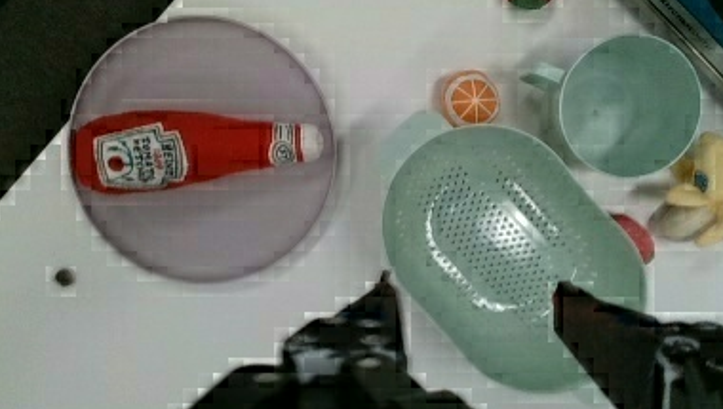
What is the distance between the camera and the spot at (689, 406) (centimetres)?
11.4 centimetres
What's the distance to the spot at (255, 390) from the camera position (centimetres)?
10.0 centimetres
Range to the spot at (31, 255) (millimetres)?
578 millimetres
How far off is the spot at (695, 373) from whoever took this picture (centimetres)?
11.3 centimetres
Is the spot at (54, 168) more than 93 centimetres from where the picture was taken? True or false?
false
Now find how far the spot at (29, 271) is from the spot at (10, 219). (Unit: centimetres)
5.4 centimetres
